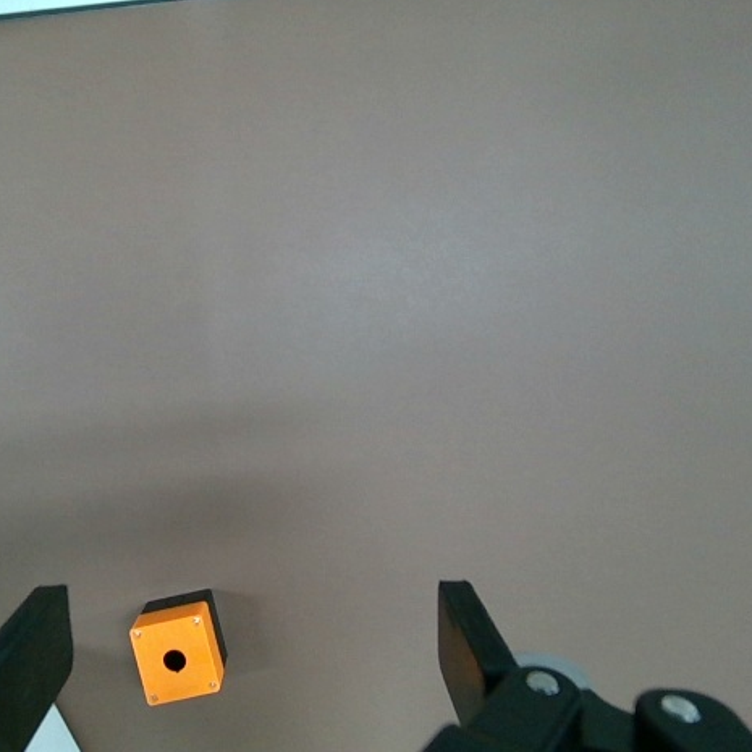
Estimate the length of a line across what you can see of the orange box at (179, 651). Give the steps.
True size ~ 9.5 cm
Endpoints: (167, 599), (190, 697)
Apparent size = sqrt((190 - 167)**2 + (697 - 599)**2) = 101 px
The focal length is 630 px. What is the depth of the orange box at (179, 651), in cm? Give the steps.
Distance = focal length * true size / apparent size = 630 * 9.5 / 101 = 59.3 cm
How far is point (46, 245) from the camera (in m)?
0.636
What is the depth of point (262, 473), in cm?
64.5
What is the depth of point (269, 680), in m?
0.660
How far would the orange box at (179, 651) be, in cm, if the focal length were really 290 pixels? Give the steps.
Distance = focal length * true size / apparent size = 290 * 9.5 / 101 = 27.3 cm
